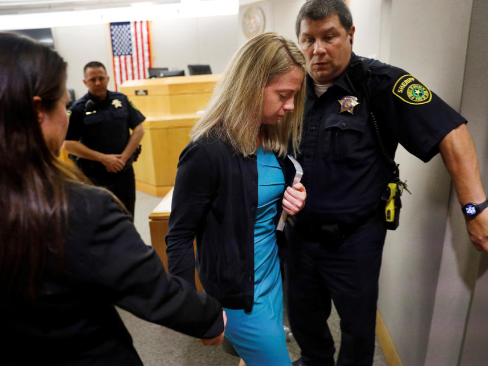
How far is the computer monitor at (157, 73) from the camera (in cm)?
650.4
